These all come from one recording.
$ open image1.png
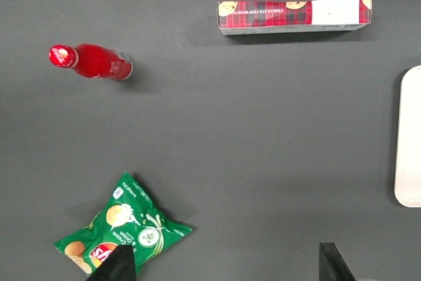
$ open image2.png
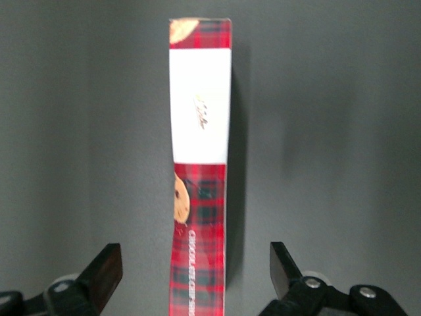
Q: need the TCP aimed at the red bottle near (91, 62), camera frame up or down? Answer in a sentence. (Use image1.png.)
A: I'd say up.
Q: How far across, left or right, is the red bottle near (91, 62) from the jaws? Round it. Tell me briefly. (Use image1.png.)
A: Looks like 20 cm left.
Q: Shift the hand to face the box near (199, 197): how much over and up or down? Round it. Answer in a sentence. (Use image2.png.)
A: You'd go 0 cm right and 3 cm up.
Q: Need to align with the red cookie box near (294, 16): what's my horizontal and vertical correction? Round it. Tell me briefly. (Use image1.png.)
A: 9 cm right and 19 cm up, roughly.
